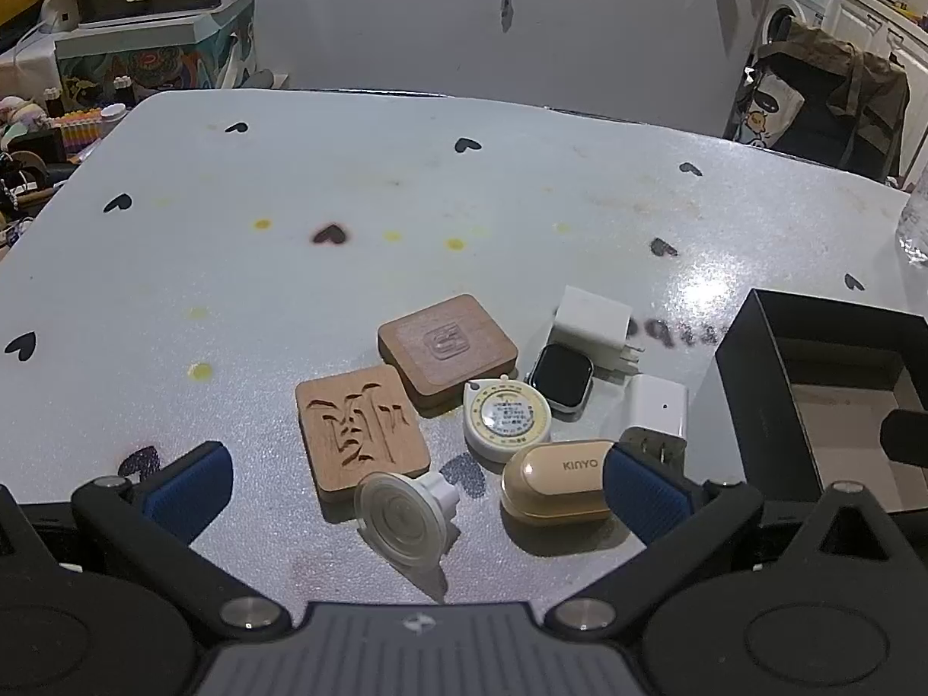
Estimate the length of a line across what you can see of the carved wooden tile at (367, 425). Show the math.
True size ≈ 6.4 cm
Endpoints: (305, 444), (415, 411)
Size in pixels = √((415 − 305)² + (444 − 411)²) = 115 px
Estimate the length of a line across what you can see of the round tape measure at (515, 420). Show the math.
True size ≈ 5.1 cm
Endpoints: (464, 420), (550, 420)
Size in pixels = 550 − 464 = 86 px
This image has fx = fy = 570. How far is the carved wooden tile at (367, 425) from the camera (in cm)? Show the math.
Distance from the camera = focal length × true size / size in pixels = 570 × 6.4 / 115 = 31.7 cm
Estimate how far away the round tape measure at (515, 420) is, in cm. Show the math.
Distance from the camera = focal length × true size / size in pixels = 570 × 5.1 / 86 = 33.8 cm
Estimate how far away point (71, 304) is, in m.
0.384
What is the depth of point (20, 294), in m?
0.387
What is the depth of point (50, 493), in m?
0.279
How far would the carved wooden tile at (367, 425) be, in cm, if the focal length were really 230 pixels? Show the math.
Distance from the camera = focal length × true size / size in pixels = 230 × 6.4 / 115 = 12.8 cm
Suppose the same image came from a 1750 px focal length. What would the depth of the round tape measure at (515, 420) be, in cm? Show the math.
Distance from the camera = focal length × true size / size in pixels = 1750 × 5.1 / 86 = 103.8 cm
